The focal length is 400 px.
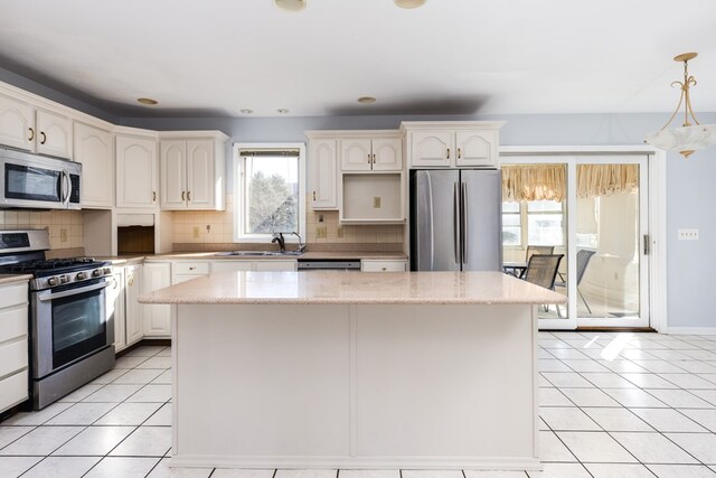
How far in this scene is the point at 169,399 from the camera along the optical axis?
2791 mm

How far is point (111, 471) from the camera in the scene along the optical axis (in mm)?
1963

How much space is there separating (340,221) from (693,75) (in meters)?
3.39

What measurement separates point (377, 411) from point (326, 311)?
0.55 m

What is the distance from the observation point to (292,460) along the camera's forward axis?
6.50ft

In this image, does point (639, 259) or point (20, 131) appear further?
point (639, 259)

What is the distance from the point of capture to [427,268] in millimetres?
3816

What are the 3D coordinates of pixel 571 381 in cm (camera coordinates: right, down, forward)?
(165, 110, 311)

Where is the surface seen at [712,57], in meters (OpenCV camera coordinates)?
(2.69, -1.38, 3.04)

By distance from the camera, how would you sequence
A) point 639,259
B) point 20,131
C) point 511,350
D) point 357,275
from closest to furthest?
1. point 511,350
2. point 357,275
3. point 20,131
4. point 639,259

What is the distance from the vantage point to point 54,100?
369 centimetres

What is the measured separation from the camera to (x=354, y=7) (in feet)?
7.70

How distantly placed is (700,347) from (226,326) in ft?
14.7

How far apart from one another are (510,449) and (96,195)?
390 centimetres

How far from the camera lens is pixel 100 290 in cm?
322

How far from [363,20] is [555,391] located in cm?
287

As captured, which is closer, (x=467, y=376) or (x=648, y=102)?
(x=467, y=376)

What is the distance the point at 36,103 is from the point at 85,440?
8.05ft

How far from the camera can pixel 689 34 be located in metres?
2.66

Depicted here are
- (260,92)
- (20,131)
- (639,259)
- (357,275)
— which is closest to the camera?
(357,275)

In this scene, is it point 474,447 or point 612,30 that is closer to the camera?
point 474,447

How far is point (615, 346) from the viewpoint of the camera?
398cm

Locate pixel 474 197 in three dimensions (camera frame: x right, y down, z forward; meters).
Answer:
(1.11, -0.39, 3.79)
